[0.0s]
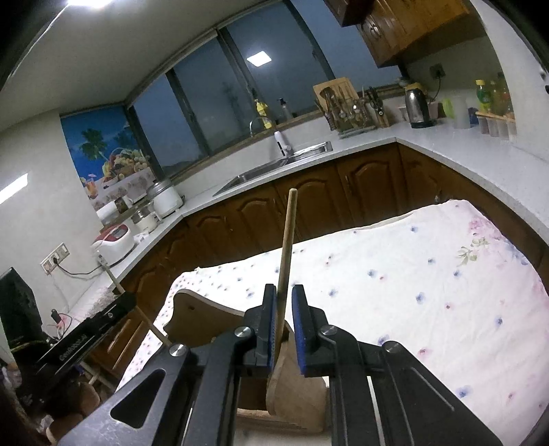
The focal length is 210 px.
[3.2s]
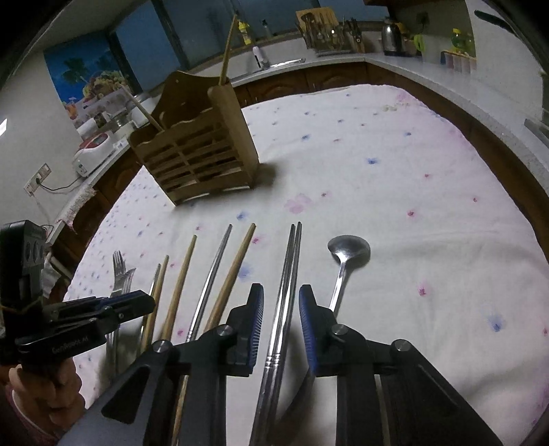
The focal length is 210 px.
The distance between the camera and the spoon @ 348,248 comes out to seventeen centimetres.
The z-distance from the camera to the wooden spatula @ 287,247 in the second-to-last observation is thirteen centimetres.
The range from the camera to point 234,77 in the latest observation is one hundred thirty-eight centimetres.
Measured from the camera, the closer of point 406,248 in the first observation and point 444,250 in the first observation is point 444,250 in the first observation.
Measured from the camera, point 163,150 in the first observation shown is one hundred eighty-five centimetres away.
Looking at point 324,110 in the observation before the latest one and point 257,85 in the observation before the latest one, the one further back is point 257,85 in the observation before the latest one.
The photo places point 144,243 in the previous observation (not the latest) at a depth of one hundred fourteen centimetres.
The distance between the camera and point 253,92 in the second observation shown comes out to one hundred five centimetres.
